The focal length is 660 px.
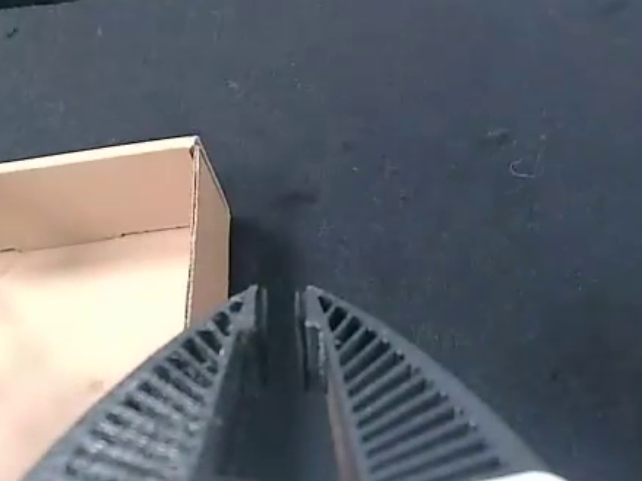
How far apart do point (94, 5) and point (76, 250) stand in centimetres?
18.1

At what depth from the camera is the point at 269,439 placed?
0.778 feet

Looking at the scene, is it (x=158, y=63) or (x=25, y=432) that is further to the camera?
(x=158, y=63)

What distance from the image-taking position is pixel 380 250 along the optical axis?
268mm

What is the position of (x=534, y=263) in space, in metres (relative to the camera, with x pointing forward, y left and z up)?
(0.253, -0.081, -0.009)

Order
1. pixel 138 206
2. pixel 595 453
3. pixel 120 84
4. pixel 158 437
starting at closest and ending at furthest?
pixel 158 437 → pixel 595 453 → pixel 138 206 → pixel 120 84

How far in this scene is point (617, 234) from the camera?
25.3cm

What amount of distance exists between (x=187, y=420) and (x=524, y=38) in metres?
0.28

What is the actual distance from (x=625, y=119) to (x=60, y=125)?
273 mm

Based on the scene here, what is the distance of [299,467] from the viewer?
9.08 inches

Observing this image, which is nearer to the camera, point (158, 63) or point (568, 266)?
point (568, 266)

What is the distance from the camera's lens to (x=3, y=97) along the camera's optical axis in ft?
1.20

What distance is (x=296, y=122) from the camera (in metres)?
0.32

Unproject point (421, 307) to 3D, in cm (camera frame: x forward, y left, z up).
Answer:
(25.2, -3.8, -2.5)

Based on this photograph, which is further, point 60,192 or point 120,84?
point 120,84

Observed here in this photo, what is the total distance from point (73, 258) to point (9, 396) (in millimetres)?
63

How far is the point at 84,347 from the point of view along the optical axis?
0.27 meters

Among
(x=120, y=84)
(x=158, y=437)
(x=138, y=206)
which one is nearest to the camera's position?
(x=158, y=437)

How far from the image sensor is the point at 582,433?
0.721 feet

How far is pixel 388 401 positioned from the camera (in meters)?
0.10

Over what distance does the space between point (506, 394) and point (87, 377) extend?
15.7 cm

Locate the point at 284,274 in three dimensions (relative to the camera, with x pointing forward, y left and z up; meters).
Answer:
(0.271, 0.015, -0.014)

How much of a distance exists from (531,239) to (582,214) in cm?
2.3
